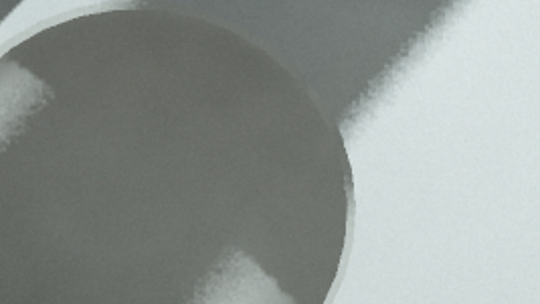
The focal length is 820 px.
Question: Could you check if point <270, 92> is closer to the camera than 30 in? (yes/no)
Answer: yes

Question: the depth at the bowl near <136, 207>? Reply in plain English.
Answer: The bowl near <136, 207> sits about 13.1 in away.

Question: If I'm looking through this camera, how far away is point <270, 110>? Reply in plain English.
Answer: Somewhere near 12.3 in.

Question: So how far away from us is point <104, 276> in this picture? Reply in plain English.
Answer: 13.2 in or so.

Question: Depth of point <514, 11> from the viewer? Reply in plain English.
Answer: Its depth is about 13.3 in.

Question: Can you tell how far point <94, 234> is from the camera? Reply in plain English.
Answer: Estimated at 13.1 in.

